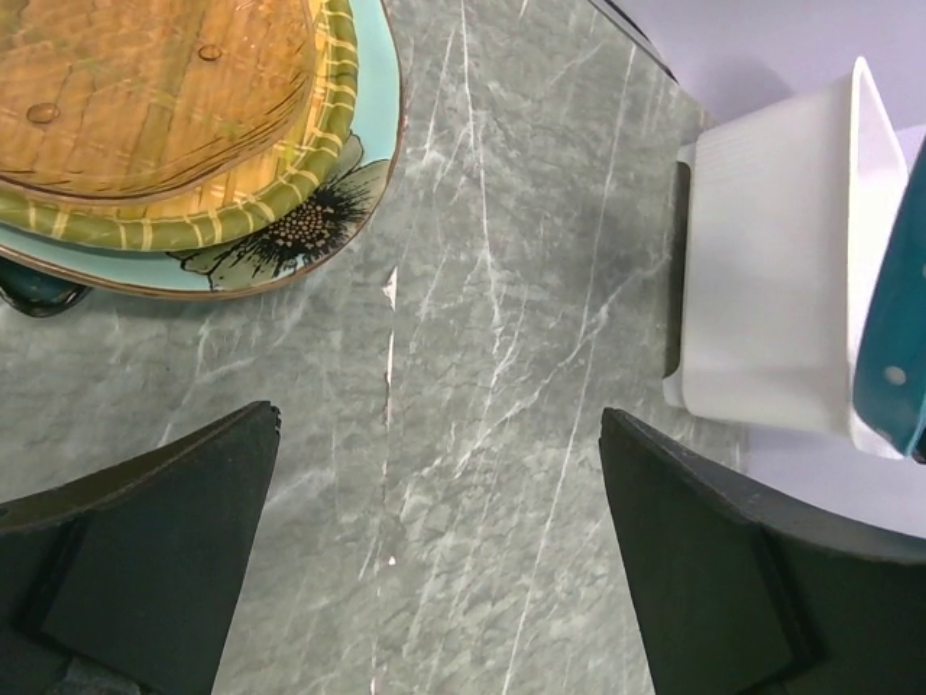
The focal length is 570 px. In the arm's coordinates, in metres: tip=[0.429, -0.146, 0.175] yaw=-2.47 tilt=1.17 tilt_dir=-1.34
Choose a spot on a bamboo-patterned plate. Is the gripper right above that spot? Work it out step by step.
Bamboo-patterned plate: pixel (249, 196)
Where the gripper would land: (206, 412)
Error right in the image ≈ -0.018 m (measured in the arm's xy plane; from this camera angle, the point appears right of the landing spot)
Error up in the image ≈ 0.079 m
Image right, in the arm's axes = (cos(yaw), sin(yaw)) = (cos(-2.47), sin(-2.47)) = (-0.783, -0.622)
Image up, in the arm's axes = (-sin(yaw), cos(yaw)) = (0.622, -0.783)
Move = error right · image right + error up · image up = -0.018 · (-0.783, -0.622) + 0.079 · (0.622, -0.783) = (0.063, -0.051) m
New position = tip + move = (0.429, -0.146) + (0.063, -0.051) = (0.492, -0.197) m
Length of the move = √(0.063² + (-0.051)²) = 0.081 m
Lined up (within 0.02 m)? 0.081 ≥ 0.02, so no
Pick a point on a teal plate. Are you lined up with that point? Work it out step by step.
Teal plate: pixel (268, 259)
Where the gripper would land: (206, 412)
Error right in the image ≈ -0.005 m (measured in the arm's xy plane; from this camera angle, the point appears right of the landing spot)
Error up in the image ≈ 0.059 m
Image right, in the arm's axes = (cos(yaw), sin(yaw)) = (cos(-2.47), sin(-2.47)) = (-0.783, -0.622)
Image up, in the arm's axes = (-sin(yaw), cos(yaw)) = (0.622, -0.783)
Move = error right · image right + error up · image up = -0.005 · (-0.783, -0.622) + 0.059 · (0.622, -0.783) = (0.041, -0.043) m
New position = tip + move = (0.429, -0.146) + (0.041, -0.043) = (0.470, -0.189) m
Length of the move = √(0.041² + (-0.043)²) = 0.059 m
Lined up (within 0.02 m)? 0.059 ≥ 0.02, so no
